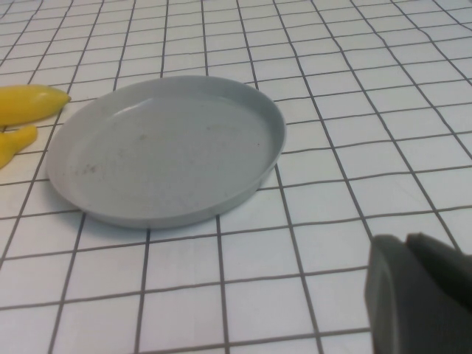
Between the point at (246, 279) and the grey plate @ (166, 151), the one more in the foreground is the point at (246, 279).
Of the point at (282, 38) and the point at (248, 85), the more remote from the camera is the point at (282, 38).
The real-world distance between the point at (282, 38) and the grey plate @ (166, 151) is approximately 9 inches.
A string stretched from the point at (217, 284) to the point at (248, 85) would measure 10 inches.
